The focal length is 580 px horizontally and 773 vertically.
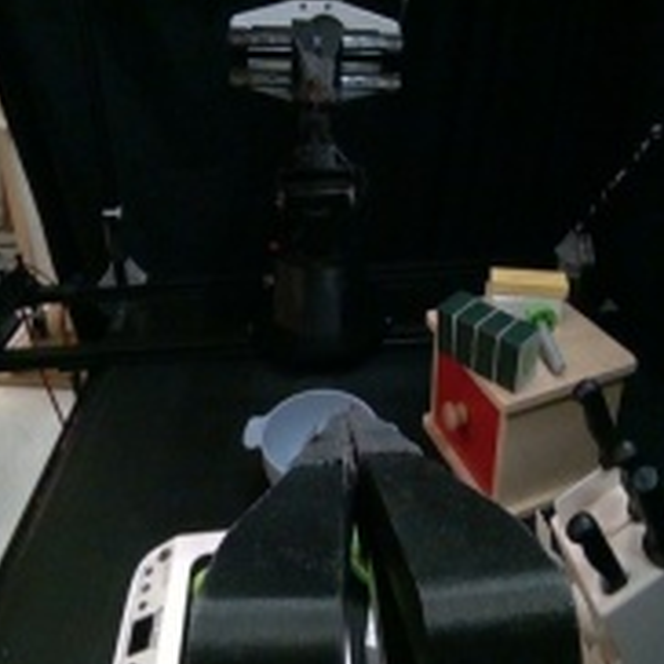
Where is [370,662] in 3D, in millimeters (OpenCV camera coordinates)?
(31, 198, 449)

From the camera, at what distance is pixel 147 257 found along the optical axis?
3.250 ft

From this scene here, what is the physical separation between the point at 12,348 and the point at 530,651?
2.995 feet

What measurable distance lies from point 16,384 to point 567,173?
7.329 feet

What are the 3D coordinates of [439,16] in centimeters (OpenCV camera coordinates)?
(16.4, -36.0, 89.1)

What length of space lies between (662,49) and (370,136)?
0.41m

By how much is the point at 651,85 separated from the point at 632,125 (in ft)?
0.18

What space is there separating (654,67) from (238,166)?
24.02 inches

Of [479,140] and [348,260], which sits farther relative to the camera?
[479,140]

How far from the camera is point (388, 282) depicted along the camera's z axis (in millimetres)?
996

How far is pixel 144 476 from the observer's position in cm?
62.9

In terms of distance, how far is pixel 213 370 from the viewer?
0.80 meters

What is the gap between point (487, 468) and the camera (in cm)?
55.7

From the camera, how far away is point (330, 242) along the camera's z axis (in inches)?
31.81

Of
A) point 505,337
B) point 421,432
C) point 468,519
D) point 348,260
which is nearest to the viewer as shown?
point 468,519

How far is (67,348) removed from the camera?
0.83 metres

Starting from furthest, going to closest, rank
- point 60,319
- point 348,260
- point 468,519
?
point 60,319 → point 348,260 → point 468,519

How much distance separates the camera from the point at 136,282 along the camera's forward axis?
99.2 cm

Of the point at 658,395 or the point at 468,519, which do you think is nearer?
the point at 468,519

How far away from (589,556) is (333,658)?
32.4 cm

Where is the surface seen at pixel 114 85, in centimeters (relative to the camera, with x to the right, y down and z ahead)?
(-33.9, -28.8, 89.9)

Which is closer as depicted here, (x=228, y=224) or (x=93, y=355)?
(x=93, y=355)

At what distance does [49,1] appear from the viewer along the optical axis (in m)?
0.86
